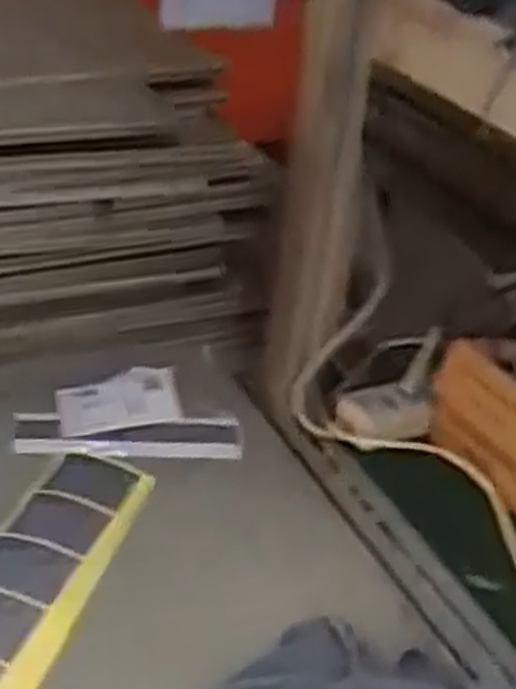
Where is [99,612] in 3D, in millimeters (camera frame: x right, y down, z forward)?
(-109, 183, 631)

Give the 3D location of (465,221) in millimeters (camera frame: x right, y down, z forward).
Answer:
(264, -156, 1208)

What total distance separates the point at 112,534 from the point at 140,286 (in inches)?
10.36

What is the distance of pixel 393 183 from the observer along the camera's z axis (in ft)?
4.017

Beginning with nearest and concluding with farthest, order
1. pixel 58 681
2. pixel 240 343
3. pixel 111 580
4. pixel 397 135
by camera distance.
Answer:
pixel 58 681 → pixel 111 580 → pixel 240 343 → pixel 397 135

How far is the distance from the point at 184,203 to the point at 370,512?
0.323 metres

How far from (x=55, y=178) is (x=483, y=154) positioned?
1.794 ft

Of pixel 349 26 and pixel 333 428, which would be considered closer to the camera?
pixel 349 26

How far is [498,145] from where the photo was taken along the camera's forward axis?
3.487 ft

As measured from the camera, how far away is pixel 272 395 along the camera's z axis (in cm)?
86.1

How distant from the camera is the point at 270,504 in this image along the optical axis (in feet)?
2.585

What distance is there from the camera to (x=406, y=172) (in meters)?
1.196

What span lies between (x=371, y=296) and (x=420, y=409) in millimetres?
118

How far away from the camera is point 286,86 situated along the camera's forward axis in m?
0.861

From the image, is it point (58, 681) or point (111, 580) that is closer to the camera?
point (58, 681)

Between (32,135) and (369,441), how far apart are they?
38.7 centimetres

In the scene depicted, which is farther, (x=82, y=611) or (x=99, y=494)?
(x=99, y=494)

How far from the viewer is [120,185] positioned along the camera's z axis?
2.618 feet

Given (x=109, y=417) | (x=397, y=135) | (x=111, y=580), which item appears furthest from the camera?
(x=397, y=135)

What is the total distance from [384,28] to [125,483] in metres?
0.415

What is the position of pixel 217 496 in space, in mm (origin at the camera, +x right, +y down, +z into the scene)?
(-34, 128, 782)

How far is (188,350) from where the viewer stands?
3.095 ft

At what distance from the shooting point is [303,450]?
0.870 meters
